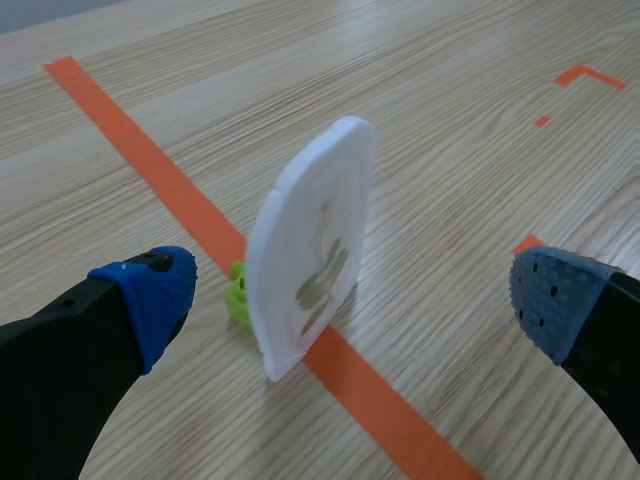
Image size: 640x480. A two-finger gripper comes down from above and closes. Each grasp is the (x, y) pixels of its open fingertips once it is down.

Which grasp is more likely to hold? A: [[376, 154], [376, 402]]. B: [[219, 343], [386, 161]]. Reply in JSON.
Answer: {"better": "B", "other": "slips"}

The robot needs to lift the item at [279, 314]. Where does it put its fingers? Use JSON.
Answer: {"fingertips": [[209, 329], [391, 166]]}

